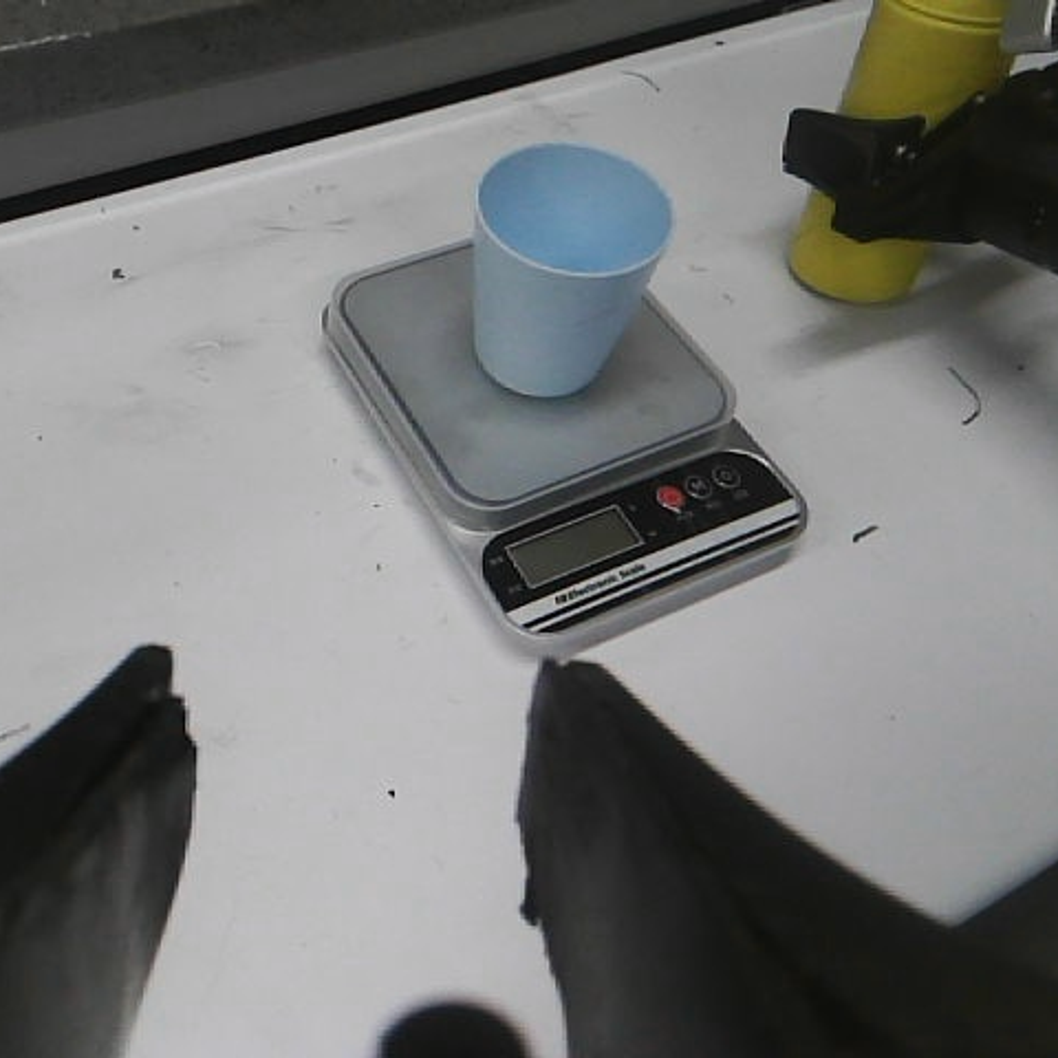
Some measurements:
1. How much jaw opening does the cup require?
3 in.
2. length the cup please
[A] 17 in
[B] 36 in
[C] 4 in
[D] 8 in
C
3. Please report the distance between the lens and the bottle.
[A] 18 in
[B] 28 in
A
